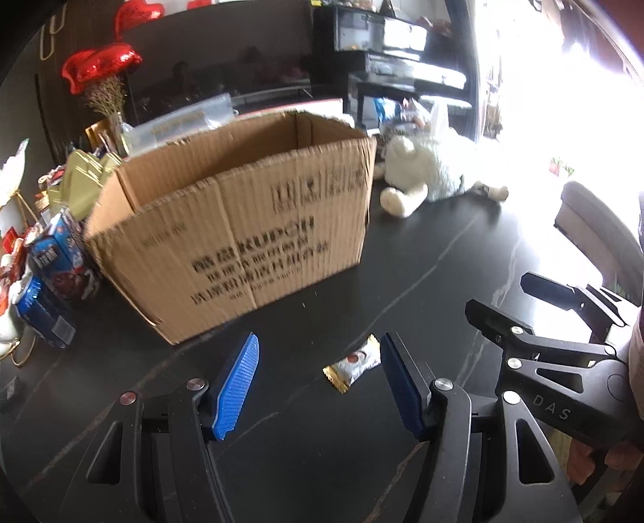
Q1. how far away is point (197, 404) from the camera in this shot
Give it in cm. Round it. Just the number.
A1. 7

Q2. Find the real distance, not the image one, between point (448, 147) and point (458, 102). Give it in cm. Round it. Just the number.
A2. 176

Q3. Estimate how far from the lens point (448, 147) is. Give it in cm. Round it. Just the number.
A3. 34

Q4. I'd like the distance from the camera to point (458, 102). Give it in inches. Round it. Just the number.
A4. 54

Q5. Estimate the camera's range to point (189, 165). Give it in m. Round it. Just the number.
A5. 0.24

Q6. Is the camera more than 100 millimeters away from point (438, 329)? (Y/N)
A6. Y

